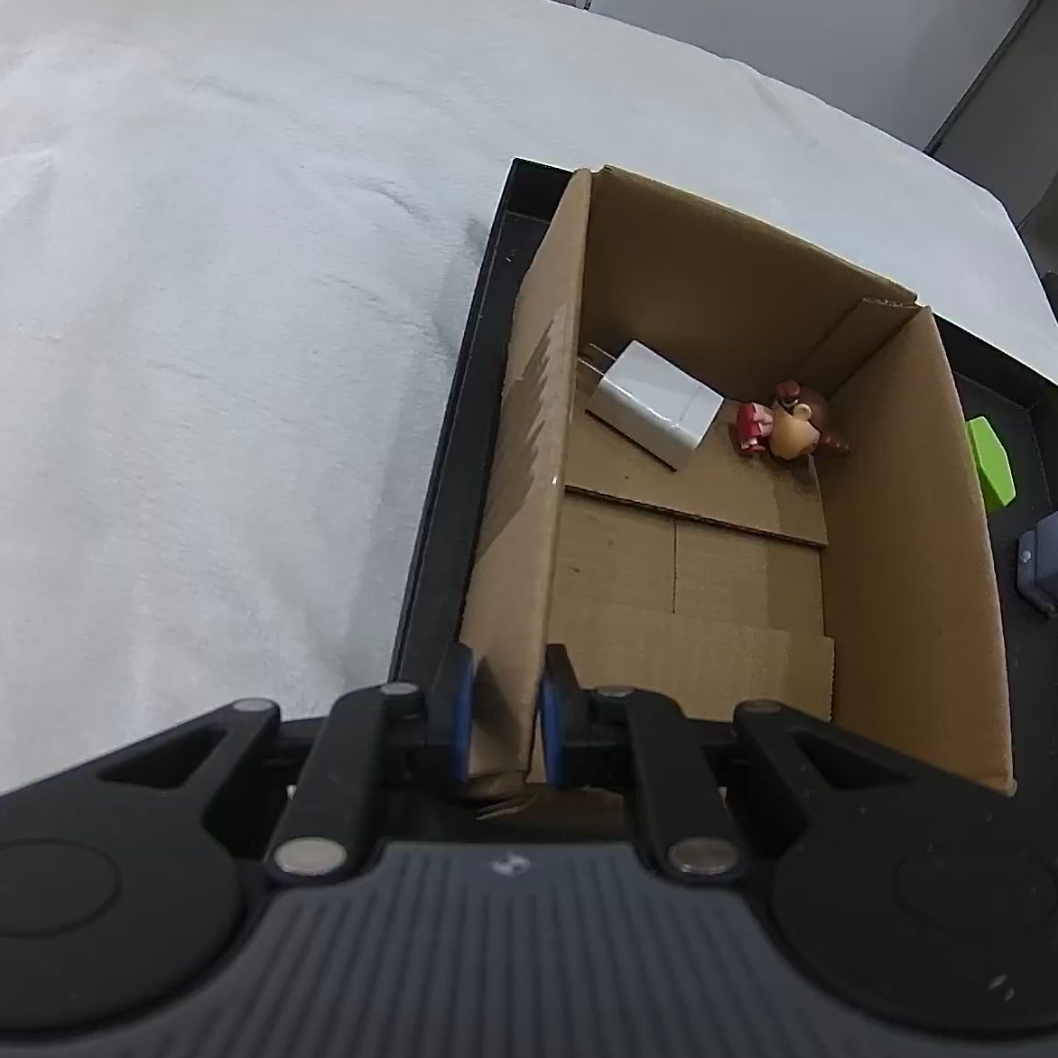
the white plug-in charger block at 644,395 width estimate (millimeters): 46
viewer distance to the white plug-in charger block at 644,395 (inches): 10.2
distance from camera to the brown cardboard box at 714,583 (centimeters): 25.5
